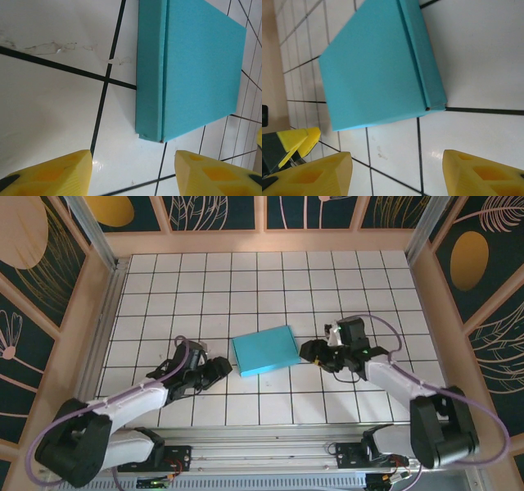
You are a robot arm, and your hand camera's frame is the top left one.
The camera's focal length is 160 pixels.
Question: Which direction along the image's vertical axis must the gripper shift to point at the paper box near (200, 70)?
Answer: Up

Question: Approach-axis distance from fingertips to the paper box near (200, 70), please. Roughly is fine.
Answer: 91 mm

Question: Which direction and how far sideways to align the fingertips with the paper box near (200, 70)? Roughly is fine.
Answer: Right 69 mm

